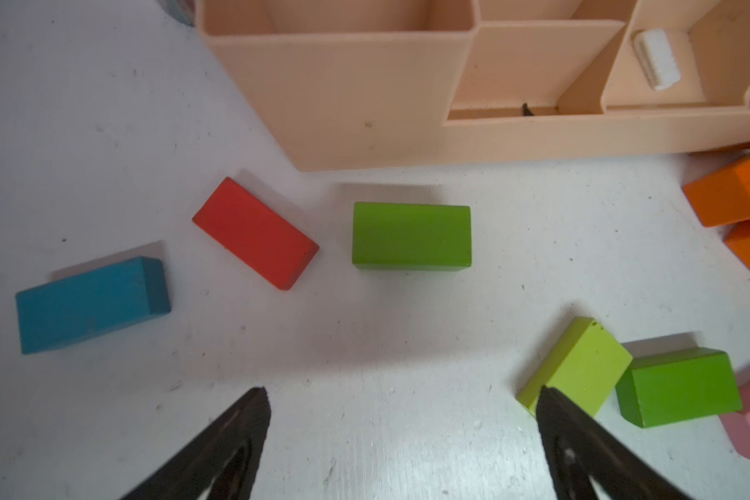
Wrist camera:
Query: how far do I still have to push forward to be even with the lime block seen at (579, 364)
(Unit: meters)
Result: 0.045 m
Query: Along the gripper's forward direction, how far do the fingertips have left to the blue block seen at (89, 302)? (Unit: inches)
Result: 2.0 in
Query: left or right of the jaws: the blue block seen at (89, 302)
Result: Left
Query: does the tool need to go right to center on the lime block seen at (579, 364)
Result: Yes
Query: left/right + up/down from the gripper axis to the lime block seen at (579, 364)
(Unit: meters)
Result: Right 0.095 m, down 0.033 m
